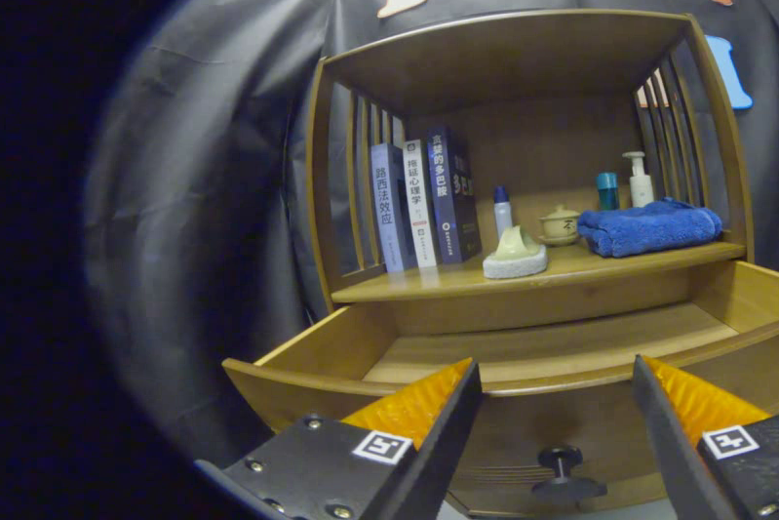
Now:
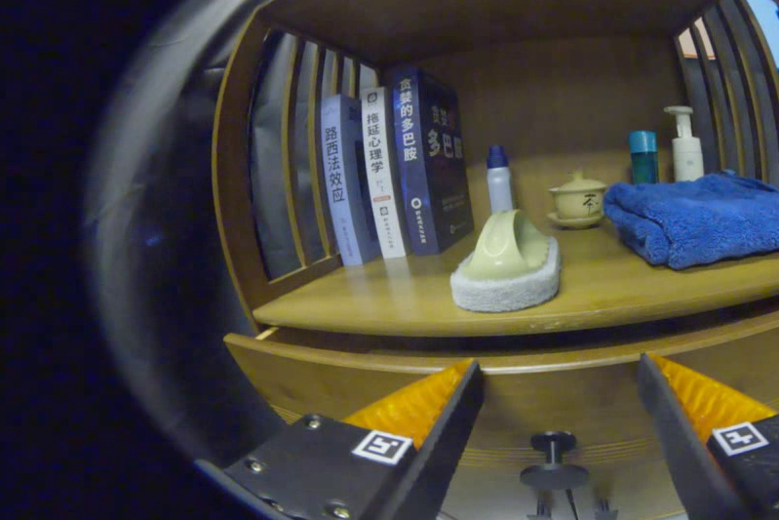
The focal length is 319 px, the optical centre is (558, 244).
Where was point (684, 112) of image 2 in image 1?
[638, 156]
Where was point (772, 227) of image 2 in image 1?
[680, 229]
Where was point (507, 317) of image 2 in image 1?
[518, 280]
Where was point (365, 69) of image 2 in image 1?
[395, 119]
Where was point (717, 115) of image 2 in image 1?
[661, 154]
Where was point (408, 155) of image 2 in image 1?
[440, 192]
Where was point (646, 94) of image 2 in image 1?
[611, 140]
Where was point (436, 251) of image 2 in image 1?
[459, 261]
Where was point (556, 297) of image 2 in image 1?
[545, 271]
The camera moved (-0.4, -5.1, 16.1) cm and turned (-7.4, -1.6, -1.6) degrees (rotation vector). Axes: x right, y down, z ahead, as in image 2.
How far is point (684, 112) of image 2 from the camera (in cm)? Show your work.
In image 1: (638, 156)
Lens distortion: too large to triangulate
Estimated depth: about 40.6 cm
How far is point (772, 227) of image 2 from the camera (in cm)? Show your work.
In image 1: (680, 229)
Lens distortion: too large to triangulate
Estimated depth: about 21.6 cm
